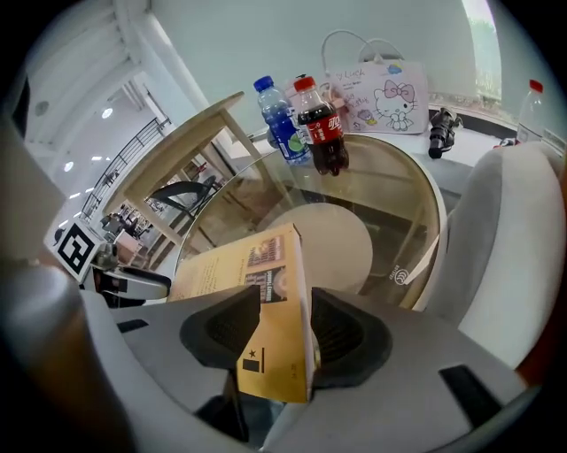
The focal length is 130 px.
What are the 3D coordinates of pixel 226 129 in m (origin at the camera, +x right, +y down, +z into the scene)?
(-0.587, -0.941, 1.129)

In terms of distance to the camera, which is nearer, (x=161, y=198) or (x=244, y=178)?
(x=244, y=178)

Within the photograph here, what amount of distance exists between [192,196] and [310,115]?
1.194 m

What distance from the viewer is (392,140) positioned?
0.302 meters

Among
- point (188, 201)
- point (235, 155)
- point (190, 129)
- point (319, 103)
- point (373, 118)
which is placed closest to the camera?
point (319, 103)

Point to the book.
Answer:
(265, 291)

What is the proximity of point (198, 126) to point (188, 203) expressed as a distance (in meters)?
0.788

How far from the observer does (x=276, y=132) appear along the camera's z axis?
0.863ft

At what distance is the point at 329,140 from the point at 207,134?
0.618 m

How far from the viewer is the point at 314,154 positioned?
0.210 meters

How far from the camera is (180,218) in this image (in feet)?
6.451

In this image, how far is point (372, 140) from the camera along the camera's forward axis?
0.251 meters

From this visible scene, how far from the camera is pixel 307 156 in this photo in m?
0.303

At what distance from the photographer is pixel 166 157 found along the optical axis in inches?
16.86

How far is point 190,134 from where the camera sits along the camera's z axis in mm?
451

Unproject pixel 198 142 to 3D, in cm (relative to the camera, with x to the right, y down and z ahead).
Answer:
(-39.7, -37.1, 50.4)

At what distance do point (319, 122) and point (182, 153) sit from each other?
61.7 cm

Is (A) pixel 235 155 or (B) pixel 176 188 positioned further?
(A) pixel 235 155
